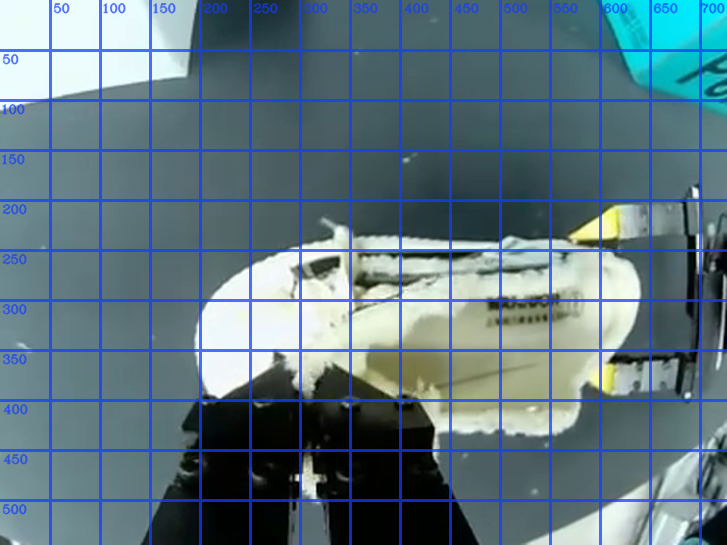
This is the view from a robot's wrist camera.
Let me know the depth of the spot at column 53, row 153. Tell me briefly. Estimated at 19.1 cm.
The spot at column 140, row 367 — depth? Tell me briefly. Around 20.5 cm.
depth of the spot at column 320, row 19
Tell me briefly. 22.3 cm, roughly.
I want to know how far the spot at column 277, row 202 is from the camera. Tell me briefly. Close to 22.0 cm.
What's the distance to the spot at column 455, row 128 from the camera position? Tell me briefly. Close to 23.9 cm.
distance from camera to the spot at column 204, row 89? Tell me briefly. 21.1 cm, roughly.
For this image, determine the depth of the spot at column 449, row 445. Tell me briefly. Looks like 23.9 cm.
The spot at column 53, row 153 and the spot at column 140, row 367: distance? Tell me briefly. Just about 16.1 cm.
